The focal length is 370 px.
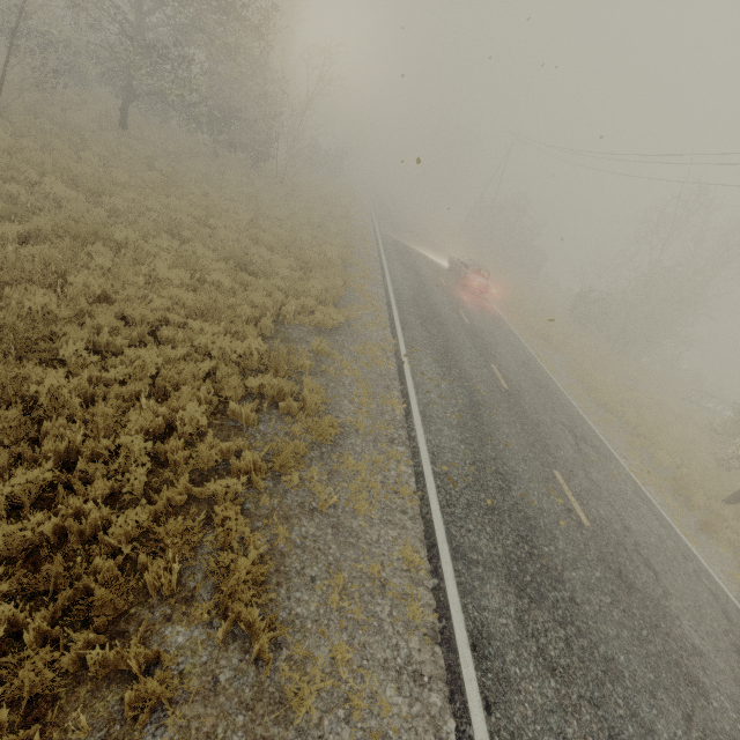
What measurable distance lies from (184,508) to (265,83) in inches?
1046

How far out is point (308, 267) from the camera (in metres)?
13.7

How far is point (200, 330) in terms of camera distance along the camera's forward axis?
7598 mm

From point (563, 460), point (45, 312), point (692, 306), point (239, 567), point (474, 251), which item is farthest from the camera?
point (474, 251)

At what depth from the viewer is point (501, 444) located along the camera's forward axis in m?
8.89

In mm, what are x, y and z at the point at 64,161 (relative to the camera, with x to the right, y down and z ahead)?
(-9712, -6628, 11750)

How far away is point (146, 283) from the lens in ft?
28.6

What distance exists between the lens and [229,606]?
3918 millimetres

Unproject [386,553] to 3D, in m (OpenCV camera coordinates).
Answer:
(0.25, 2.71, 5.48)

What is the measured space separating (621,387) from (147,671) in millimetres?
20168

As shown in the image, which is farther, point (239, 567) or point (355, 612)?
point (355, 612)

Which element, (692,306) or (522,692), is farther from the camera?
(692,306)

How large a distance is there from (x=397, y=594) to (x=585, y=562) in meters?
4.01

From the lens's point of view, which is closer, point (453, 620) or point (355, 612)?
point (355, 612)

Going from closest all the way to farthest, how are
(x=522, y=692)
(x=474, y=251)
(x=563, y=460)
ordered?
1. (x=522, y=692)
2. (x=563, y=460)
3. (x=474, y=251)

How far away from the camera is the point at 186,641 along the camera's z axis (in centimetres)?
372

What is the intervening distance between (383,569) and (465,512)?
203 centimetres

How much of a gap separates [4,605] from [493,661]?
5217 millimetres

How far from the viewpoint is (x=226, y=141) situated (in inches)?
833

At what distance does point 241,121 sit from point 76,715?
1071 inches

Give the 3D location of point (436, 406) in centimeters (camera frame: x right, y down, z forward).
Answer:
(166, 91, 923)

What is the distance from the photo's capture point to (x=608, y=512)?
8406 mm
